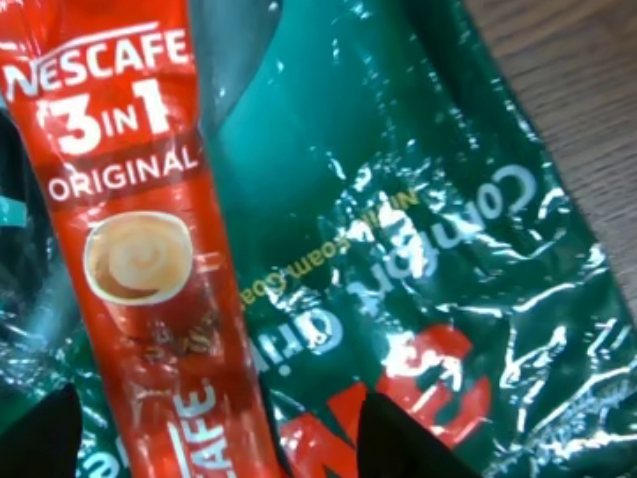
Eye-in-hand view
[request] Work out how far the point at (x=341, y=126) is from the camera's viewpoint.
[reply] Roughly 112 mm.
[request] How far from the point at (x=401, y=373) is the point at (x=334, y=74)?
[reply] Roughly 64 mm.
[request] Depth-wise, the point at (x=419, y=427) or the point at (x=567, y=170): which comes first?
[reply] The point at (x=419, y=427).
[request] Checking: how far is the point at (x=401, y=373) from my camera right now?
[reply] Roughly 128 mm.
[request] dist the point at (x=419, y=427) to the point at (x=341, y=126)?
[reply] Roughly 57 mm.
[request] quick q: the point at (x=23, y=27) farther from cam than the point at (x=590, y=314)? Answer yes or no.
[reply] No.
